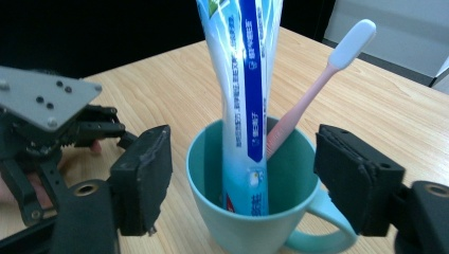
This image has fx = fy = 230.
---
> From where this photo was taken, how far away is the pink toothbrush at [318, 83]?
15.1 cm
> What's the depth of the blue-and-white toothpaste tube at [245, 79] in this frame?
13.7 cm
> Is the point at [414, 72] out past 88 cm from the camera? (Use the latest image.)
Yes
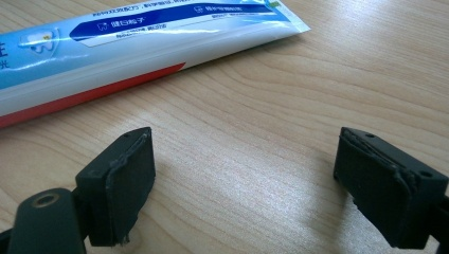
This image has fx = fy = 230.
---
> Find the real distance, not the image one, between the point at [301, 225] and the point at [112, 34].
11.7 cm
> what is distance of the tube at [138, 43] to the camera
10.7 cm
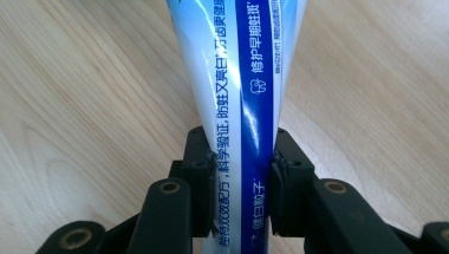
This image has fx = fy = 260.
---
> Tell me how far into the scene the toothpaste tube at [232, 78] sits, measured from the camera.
7.8 cm
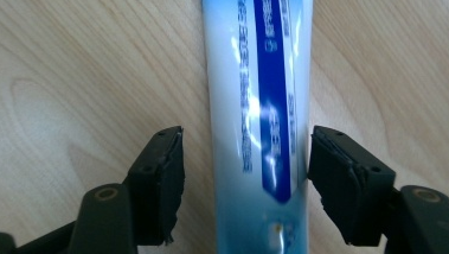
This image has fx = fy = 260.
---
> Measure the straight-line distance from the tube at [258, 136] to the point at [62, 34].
10.9 cm
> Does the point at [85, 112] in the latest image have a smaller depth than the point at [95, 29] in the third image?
Yes
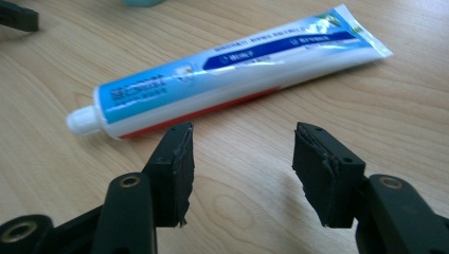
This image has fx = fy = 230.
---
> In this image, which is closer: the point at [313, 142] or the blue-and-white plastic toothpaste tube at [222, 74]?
The point at [313, 142]
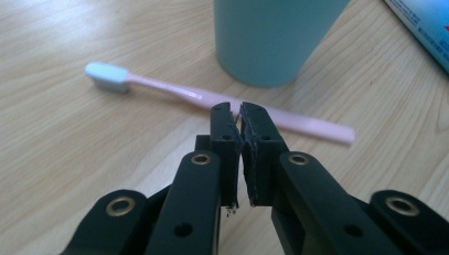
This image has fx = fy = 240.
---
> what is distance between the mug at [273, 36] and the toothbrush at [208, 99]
5.9 cm
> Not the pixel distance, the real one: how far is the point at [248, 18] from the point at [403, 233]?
11.3 cm
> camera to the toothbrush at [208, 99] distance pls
16.5 cm
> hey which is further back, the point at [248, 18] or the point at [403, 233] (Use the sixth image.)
The point at [248, 18]
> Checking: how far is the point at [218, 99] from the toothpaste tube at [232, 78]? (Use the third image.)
0.8 cm
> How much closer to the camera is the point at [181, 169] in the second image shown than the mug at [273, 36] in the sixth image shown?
2.7 cm
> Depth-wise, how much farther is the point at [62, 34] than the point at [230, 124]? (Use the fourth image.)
2.2 cm
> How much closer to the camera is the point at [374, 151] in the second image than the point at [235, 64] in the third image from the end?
3.8 cm
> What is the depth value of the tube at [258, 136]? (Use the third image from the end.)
10.1 cm
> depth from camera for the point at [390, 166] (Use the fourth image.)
12.9 cm
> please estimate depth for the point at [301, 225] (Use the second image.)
9.4 cm
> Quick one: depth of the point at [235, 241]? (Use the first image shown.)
15.7 cm
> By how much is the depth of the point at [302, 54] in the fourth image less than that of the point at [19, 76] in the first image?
5.6 cm
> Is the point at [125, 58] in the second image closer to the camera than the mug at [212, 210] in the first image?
Yes
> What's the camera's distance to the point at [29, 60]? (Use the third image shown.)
16.3 cm
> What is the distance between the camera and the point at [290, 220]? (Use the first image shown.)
13.1 cm
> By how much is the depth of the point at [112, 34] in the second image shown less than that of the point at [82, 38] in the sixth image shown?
8.3 cm
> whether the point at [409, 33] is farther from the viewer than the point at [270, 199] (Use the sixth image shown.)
Yes
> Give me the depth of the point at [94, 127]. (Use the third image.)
15.5 cm
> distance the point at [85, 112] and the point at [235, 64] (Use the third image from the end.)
7.8 cm
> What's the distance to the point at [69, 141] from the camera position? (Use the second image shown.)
11.2 cm
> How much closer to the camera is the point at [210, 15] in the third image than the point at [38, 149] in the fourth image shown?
5.0 cm
